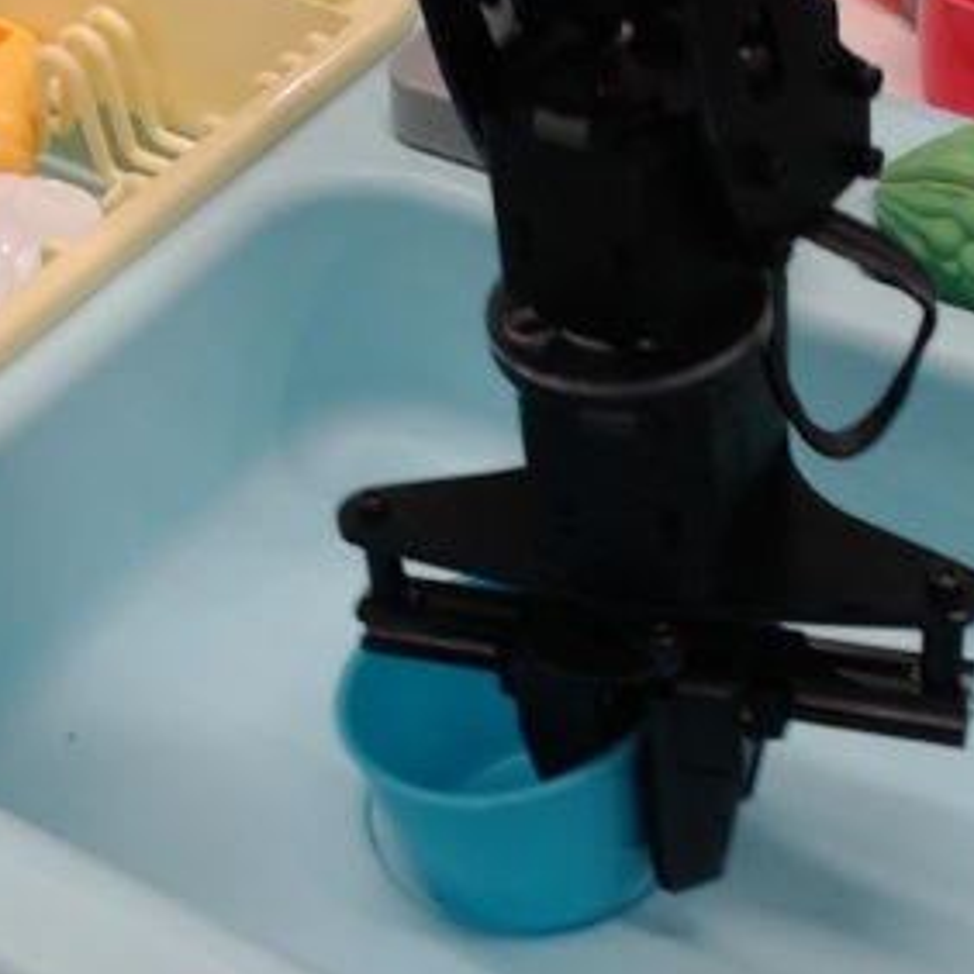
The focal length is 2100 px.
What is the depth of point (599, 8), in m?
0.247
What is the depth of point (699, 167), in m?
0.270
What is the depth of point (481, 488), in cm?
33.9
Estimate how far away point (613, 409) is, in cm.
28.3
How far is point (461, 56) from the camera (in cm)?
27.6
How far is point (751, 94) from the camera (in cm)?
25.9
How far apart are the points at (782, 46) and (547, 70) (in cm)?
3.2
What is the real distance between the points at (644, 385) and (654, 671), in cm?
6.8
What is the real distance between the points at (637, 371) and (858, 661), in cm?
7.1
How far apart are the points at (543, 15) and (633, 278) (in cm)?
4.2
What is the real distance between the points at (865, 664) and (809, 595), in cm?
2.0
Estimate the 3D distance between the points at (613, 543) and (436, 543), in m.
0.033
